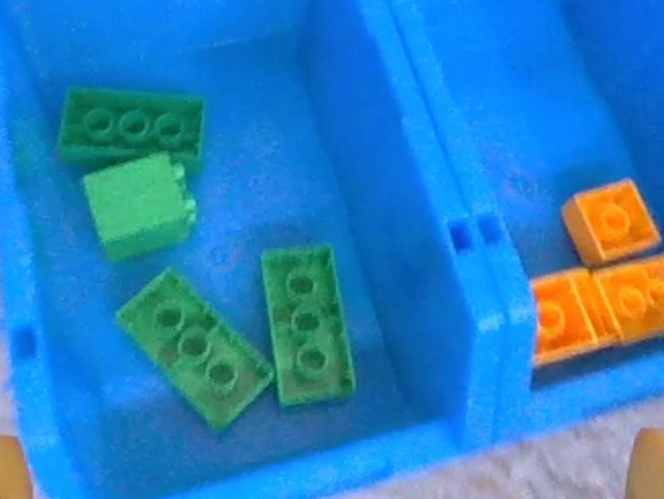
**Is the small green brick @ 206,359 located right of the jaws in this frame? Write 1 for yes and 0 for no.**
0

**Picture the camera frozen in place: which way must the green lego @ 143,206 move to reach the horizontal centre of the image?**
right

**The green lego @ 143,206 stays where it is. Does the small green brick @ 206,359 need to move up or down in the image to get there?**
up

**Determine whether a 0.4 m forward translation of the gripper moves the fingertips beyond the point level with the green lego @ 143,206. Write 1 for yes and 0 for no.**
1

